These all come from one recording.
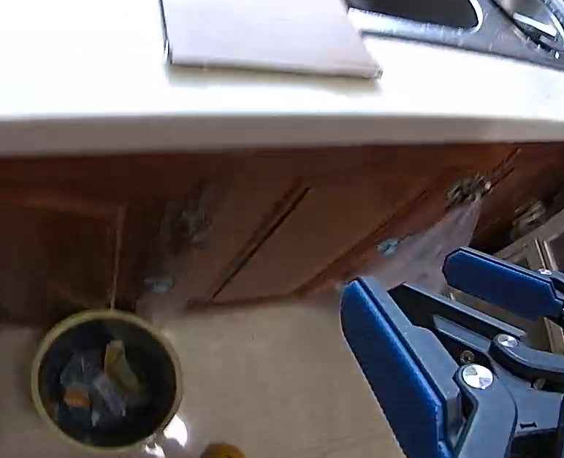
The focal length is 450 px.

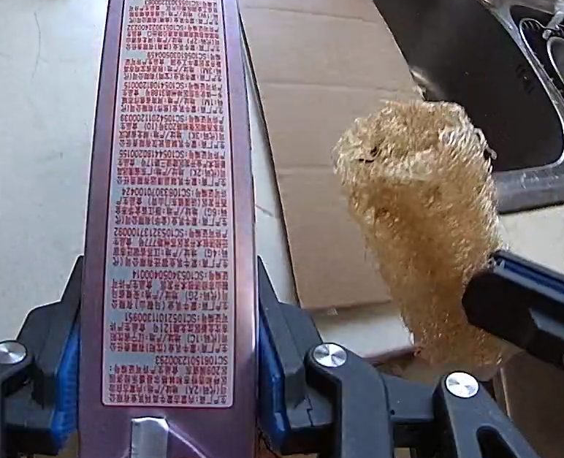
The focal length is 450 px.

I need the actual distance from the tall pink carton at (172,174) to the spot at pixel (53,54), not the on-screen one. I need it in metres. 0.299 m
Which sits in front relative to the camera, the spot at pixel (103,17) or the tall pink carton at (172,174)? the tall pink carton at (172,174)
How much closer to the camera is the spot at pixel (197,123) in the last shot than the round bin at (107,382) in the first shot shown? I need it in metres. 0.712 m
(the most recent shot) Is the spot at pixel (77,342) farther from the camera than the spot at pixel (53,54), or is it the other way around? the spot at pixel (53,54)
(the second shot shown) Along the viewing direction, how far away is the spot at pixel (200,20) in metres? 0.104 m
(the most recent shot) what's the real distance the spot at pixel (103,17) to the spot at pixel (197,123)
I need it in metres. 0.323 m
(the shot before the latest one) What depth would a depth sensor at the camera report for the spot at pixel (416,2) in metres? 0.634 m
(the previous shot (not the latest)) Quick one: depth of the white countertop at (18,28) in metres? 0.244 m
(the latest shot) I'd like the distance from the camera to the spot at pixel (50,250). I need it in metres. 0.248 m
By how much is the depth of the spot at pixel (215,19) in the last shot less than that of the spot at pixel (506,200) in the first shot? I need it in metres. 0.678 m
